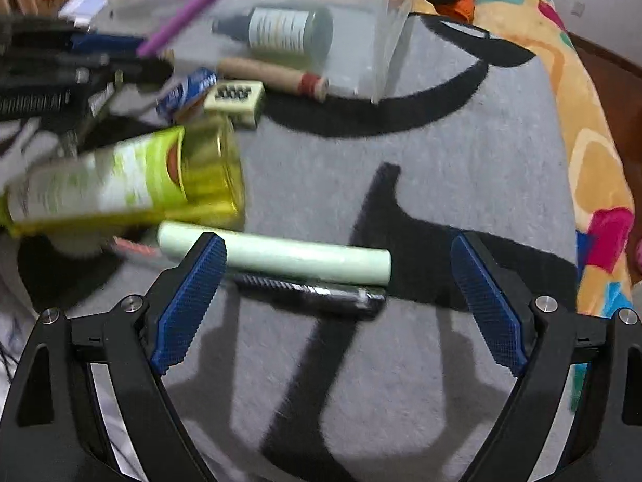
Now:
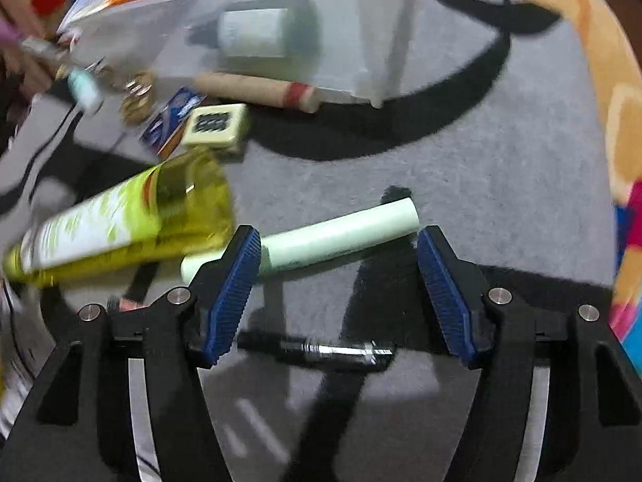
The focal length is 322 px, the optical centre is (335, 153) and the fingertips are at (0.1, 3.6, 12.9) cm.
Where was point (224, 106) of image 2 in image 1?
[245, 82]
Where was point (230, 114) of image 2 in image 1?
[251, 88]
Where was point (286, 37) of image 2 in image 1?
[306, 37]
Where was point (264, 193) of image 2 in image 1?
[274, 158]
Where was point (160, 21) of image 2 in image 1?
[185, 9]
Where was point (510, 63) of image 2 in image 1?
[487, 82]
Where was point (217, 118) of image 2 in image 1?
[238, 90]
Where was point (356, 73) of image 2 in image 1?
[362, 75]
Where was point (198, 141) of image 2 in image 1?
[219, 107]
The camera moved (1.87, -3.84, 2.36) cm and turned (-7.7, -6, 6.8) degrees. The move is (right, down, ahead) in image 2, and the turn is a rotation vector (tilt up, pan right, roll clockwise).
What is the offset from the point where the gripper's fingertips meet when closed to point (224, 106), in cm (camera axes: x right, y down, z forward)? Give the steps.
Same point in image 1: (245, 82)
Lens distortion: small
Without the rotation = (245, 82) rotated by (7.7, 6, -6.8) degrees = (267, 47)
Disparity in y = 47 − 106 = -59 px
Pixels from centre = 47 − 153 = -106 px
Depth = (focal length × move down − pixels from centre × move ahead) ÷ disparity = (322 × (-3.84) − (-106) × 2.36) ÷ (-59) = (-1236.48 − (-250.16)) ÷ (-59) = -986.32 ÷ (-59) = 16.7 cm
Right of the camera ≈ -6.1 cm
Down from the camera ≈ -2.5 cm
Offset = (right, down, depth) − fingertips = (-6.1, -2.5, 16.7) − (0.1, 3.6, 12.9) = (-6.2, -6.1, 3.8) cm
If I closed now, would that point be between the fingertips? no
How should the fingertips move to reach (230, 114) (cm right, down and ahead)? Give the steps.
Same point in image 1: (251, 88)
Lens distortion: small
Without the rotation = (251, 88) rotated by (7.7, 6, -6.8) degrees = (274, 52)
Disparity in y = 52 − 114 = -62 px
Pixels from centre = 52 − 153 = -101 px
Depth = (focal length × move down − pixels from centre × move ahead) ÷ disparity = (322 × (-3.84) − (-101) × 2.36) ÷ (-62) = (-1236.48 − (-238.36)) ÷ (-62) = -998.12 ÷ (-62) = 16.1 cm
Right of the camera ≈ -5.5 cm
Down from the camera ≈ -2.0 cm
Offset = (right, down, depth) − fingertips = (-5.5, -2.0, 16.1) − (0.1, 3.6, 12.9) = (-5.6, -5.6, 3.2) cm
If I closed now, would that point be between the fingertips? no
